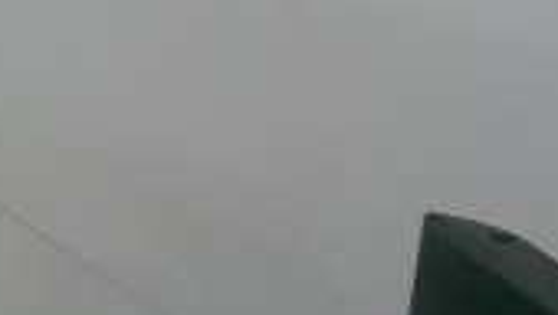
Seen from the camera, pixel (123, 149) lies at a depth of 22.7 cm.
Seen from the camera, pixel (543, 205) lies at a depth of 23.6 cm.
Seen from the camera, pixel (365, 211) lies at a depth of 22.3 cm.
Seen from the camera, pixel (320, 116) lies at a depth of 25.1 cm.
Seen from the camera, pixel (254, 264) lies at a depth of 20.3 cm.
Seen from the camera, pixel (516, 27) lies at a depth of 30.1 cm.
